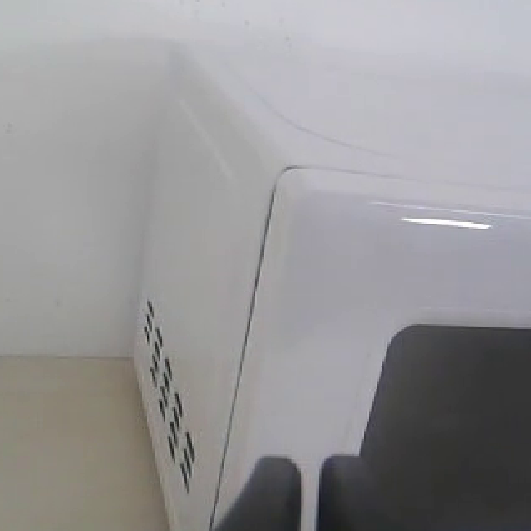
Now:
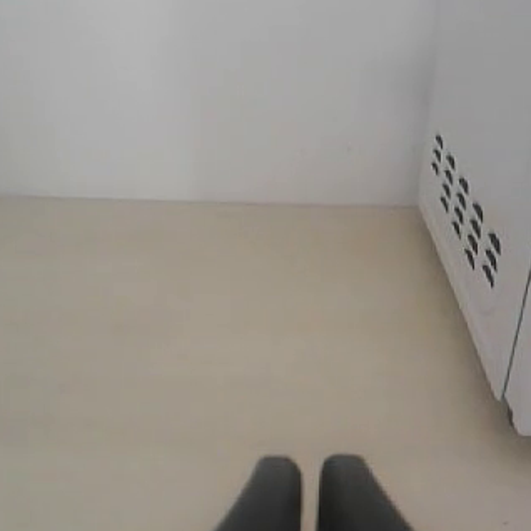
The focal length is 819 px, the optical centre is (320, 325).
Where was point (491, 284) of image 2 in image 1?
[186, 489]
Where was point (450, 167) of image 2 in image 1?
[158, 342]
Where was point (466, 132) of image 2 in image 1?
[175, 309]
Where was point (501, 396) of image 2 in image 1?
out of view
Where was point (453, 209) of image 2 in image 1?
[159, 387]
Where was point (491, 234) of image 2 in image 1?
[188, 435]
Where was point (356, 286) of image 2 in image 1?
[58, 458]
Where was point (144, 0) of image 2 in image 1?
out of view
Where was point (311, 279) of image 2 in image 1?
[7, 451]
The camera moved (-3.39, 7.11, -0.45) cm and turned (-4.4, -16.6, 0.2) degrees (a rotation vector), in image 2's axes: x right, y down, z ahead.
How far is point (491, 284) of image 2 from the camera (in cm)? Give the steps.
Match in image 1: (186, 489)
Lens distortion: small
Without the rotation = (186, 489) rotated by (4.4, 16.6, -0.2) degrees = (426, 423)
Disparity in y = 423 - 284 = 139 px
Pixels from centre = 423 - 325 = 98 px
Depth = (focal length * move down - pixels from centre * move ahead) / disparity = (819 * 7.11 - 98 * (-0.45)) / 139 = (5823.09 - (-44.1)) / 139 = 5867.19 / 139 = 42.2 cm
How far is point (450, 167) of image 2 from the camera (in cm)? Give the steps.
Match in image 1: (158, 342)
Lens distortion: small
Without the rotation = (158, 342) rotated by (4.4, 16.6, -0.2) degrees = (398, 279)
Disparity in y = 279 - 167 = 112 px
Pixels from centre = 279 - 325 = -46 px
Depth = (focal length * move down - pixels from centre * move ahead) / disparity = (819 * 7.11 - (-46) * (-0.45)) / 112 = (5823.09 - 20.7) / 112 = 5802.39 / 112 = 51.8 cm
